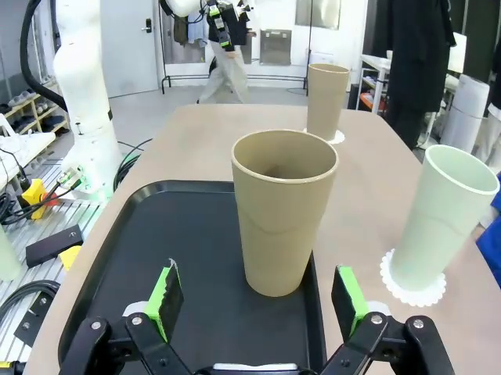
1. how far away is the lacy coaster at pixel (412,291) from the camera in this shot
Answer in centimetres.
~28.7 centimetres
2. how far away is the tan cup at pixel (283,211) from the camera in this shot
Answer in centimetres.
~20.2 centimetres
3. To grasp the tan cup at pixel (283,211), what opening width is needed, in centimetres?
~6.9 centimetres
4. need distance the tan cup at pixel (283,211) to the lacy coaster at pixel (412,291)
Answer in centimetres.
~21.3 centimetres
